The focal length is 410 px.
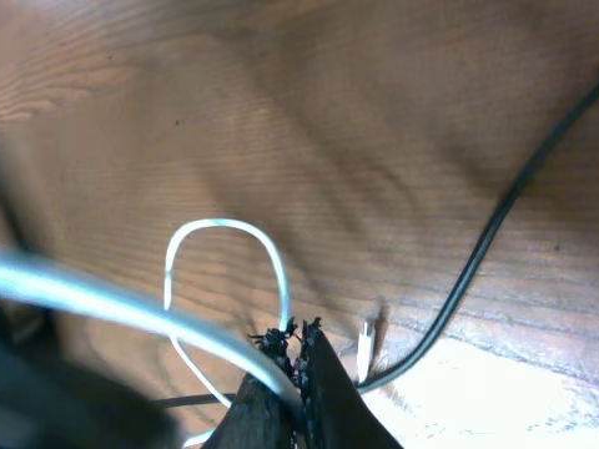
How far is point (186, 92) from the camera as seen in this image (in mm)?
283

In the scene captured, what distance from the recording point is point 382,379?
19.0 centimetres

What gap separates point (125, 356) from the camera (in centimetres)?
31.5

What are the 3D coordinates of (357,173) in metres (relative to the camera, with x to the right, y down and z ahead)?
(0.028, -0.025, 0.202)

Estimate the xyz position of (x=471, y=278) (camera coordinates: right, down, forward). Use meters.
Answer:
(0.070, 0.022, 0.169)

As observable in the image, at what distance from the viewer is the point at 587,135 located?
14.9 centimetres

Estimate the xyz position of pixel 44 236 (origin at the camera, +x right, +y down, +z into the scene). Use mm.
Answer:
(-268, 13, 412)

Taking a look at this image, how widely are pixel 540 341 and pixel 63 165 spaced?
0.418m

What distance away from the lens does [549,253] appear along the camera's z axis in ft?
0.505

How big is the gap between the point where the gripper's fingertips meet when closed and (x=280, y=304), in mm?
133

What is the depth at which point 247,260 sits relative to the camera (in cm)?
24.2

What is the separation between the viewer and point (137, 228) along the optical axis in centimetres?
31.1

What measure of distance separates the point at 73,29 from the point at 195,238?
0.936ft

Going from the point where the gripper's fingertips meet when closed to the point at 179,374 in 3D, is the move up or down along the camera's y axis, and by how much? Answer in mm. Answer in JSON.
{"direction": "down", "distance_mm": 70}

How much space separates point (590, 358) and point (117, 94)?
14.06 inches

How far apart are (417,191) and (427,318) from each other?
5.6 cm

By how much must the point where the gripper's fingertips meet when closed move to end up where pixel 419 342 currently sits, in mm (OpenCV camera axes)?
(57, 18, 86)

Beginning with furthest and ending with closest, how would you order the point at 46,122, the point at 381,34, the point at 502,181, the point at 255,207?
the point at 46,122 > the point at 255,207 > the point at 381,34 > the point at 502,181

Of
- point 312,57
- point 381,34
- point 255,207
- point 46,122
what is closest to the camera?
point 381,34

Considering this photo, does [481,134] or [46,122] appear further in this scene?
[46,122]

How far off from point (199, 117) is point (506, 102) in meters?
0.188

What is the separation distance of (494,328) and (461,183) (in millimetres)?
60

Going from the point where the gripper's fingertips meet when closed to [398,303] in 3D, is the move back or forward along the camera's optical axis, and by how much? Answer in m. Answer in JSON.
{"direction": "forward", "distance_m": 0.092}

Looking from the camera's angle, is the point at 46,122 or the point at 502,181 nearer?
the point at 502,181

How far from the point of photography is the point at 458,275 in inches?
6.78

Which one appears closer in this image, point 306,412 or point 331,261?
point 306,412

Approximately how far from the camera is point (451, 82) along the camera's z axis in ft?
0.582
